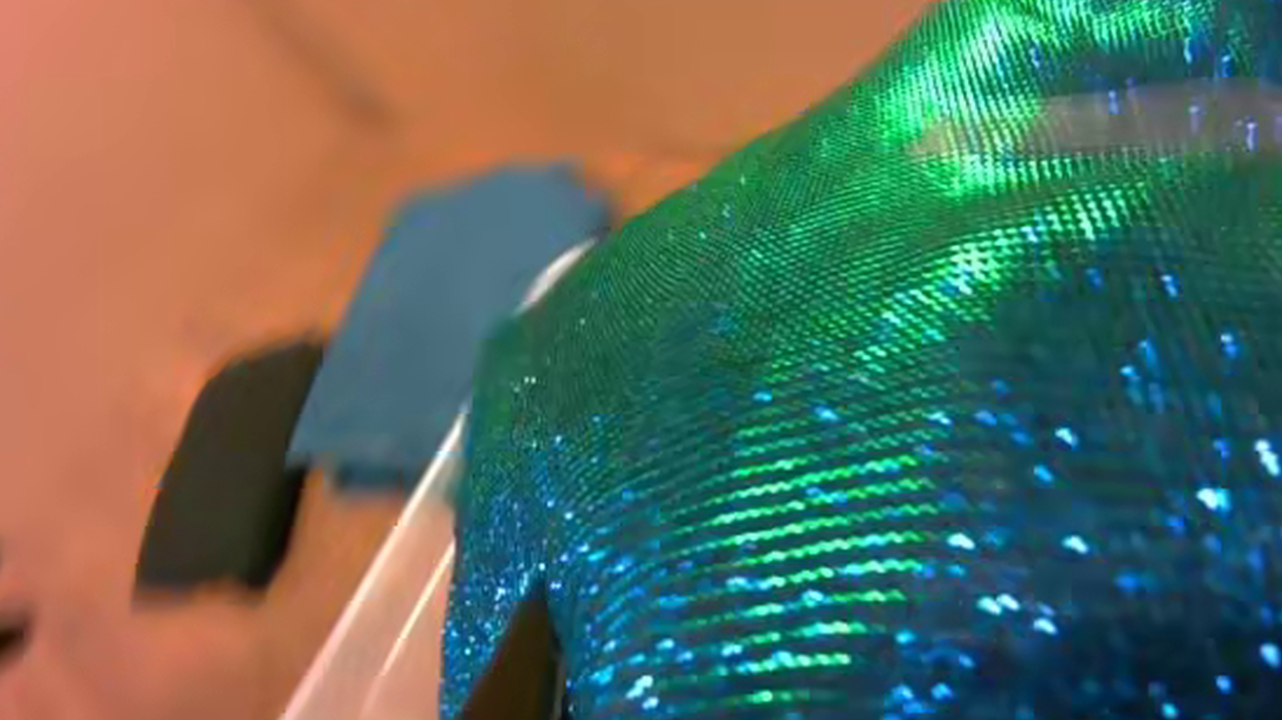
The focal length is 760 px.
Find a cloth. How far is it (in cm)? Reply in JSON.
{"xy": [478, 232], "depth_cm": 66.4}
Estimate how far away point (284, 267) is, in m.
0.88
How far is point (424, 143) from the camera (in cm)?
91.1
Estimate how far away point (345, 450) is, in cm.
58.2
